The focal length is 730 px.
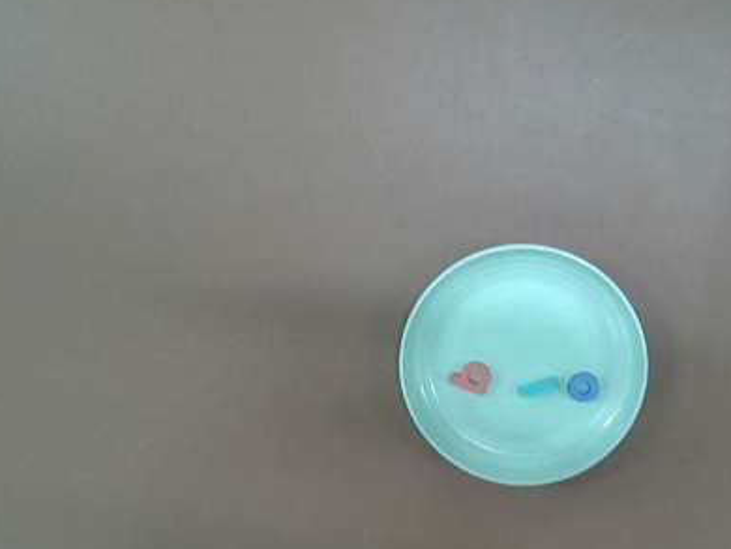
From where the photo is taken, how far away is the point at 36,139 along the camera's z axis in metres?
0.660

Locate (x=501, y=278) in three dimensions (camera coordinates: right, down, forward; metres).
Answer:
(0.111, 0.003, 0.583)

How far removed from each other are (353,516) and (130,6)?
470mm

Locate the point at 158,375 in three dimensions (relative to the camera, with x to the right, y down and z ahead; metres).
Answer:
(-0.182, 0.090, 0.661)

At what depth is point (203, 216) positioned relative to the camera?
63.6 cm

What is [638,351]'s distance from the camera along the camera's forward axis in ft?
1.809

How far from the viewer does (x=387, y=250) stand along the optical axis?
1.990 ft

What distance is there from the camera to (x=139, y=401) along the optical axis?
66.8cm

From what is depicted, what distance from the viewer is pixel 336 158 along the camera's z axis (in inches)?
23.90

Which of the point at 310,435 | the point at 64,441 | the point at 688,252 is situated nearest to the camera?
the point at 688,252

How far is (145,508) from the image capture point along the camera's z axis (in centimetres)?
67.9

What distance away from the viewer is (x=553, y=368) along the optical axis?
0.582 m

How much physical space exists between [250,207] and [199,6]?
166mm

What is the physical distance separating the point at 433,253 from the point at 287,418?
19.4 cm

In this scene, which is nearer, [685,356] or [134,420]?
[685,356]

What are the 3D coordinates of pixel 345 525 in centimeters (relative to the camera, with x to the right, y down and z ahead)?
(-1.7, 22.4, 64.1)

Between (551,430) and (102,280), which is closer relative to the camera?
(551,430)

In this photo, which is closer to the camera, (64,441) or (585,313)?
(585,313)

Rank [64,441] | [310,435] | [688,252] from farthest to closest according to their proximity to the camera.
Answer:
[64,441] > [310,435] > [688,252]

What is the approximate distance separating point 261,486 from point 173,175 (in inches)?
11.08

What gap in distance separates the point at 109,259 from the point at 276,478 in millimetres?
241

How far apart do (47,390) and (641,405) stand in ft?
1.726

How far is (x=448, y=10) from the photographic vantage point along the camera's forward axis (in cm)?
57.6
